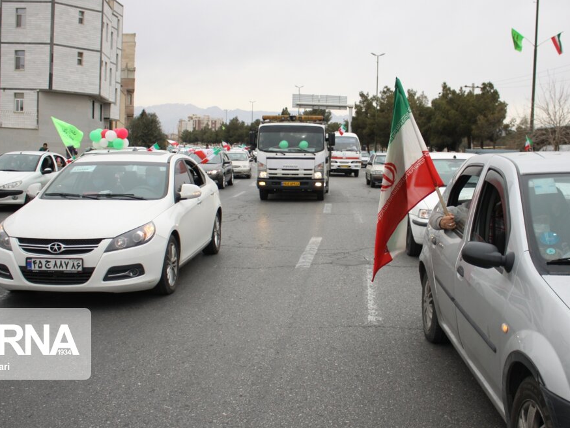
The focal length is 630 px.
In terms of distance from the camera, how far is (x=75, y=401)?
14.1 feet

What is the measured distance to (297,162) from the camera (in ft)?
65.5

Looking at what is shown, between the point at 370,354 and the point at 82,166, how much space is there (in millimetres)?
4951

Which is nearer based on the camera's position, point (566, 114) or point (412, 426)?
point (412, 426)

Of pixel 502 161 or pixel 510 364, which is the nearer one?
pixel 510 364

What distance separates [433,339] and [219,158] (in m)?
22.6

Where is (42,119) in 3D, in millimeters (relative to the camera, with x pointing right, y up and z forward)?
(-18921, 7393, 50589)

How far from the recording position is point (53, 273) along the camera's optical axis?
6439mm

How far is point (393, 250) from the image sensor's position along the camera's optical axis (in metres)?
5.43

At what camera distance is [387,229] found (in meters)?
5.31

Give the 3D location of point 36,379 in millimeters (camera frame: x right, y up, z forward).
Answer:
(-1798, -1197, 4746)

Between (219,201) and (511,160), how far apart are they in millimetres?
6749

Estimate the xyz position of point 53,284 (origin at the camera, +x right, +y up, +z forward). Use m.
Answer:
(-2.29, -0.70, 6.47)

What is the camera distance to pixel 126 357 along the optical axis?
517 centimetres

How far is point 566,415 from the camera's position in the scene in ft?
7.89

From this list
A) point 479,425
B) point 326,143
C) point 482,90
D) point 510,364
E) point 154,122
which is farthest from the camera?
point 154,122

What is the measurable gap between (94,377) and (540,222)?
3.31 metres

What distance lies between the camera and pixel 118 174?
8.14 meters

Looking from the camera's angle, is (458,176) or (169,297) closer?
(458,176)

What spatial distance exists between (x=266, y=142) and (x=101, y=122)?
40.5m

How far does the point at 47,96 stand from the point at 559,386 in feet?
177

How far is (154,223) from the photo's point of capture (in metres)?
7.00

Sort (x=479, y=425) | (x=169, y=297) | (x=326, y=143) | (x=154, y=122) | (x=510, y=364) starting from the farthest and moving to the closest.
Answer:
(x=154, y=122), (x=326, y=143), (x=169, y=297), (x=479, y=425), (x=510, y=364)
